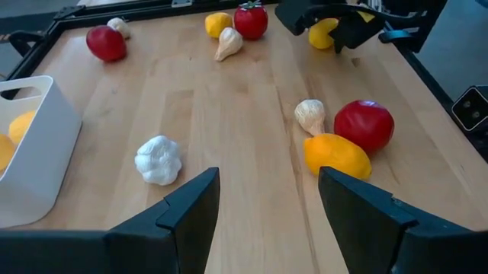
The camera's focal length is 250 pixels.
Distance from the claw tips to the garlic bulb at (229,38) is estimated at 400 mm.
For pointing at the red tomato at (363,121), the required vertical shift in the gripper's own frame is down.
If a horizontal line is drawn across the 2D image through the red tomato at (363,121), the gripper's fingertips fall below it.
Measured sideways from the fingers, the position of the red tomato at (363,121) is 126 mm to the right.
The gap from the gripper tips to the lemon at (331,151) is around 184 mm.
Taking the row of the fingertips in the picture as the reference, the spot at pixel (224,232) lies below it.
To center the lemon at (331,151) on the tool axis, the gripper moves 84 mm to the right and 51 mm down.
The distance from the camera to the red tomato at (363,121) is 288 mm.
